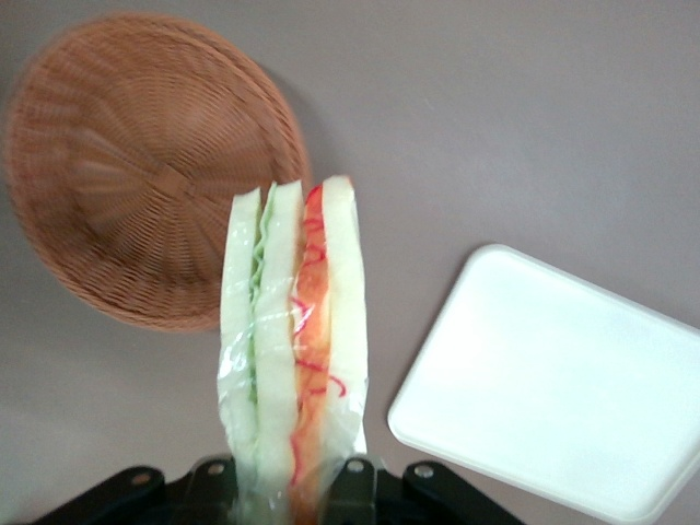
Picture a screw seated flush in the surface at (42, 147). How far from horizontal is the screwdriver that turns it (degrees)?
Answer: 32 deg.
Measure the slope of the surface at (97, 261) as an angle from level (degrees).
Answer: 55 deg.
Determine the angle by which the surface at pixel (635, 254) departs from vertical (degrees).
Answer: 90 deg.
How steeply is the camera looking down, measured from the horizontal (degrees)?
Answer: 75 deg.
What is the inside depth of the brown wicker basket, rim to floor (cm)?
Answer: 4.5cm.
